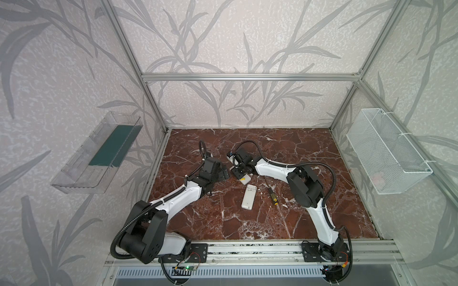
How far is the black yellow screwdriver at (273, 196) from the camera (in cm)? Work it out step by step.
Actual size ≈ 9.9 cm
Edge pixels: (269, 187), (277, 204)
Apparent size = √((277 - 269)² + (204 - 187)²) = 19 px
Focal length ≈ 180 px
Depth = focal length × actual size / apparent size = 180 × 9.9 / 19 = 93.8 cm
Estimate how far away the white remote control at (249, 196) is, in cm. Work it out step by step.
Actual size ≈ 13.2 cm
Edge pixels: (246, 209), (252, 184)
Apparent size = √((252 - 246)² + (209 - 184)²) = 26 px
Depth = focal length × actual size / apparent size = 180 × 13.2 / 26 = 91.4 cm
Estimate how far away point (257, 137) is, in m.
1.20
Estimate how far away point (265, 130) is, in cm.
124.8
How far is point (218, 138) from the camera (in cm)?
119.7
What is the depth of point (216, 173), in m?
0.73
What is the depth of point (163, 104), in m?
1.13
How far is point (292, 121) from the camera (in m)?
1.26
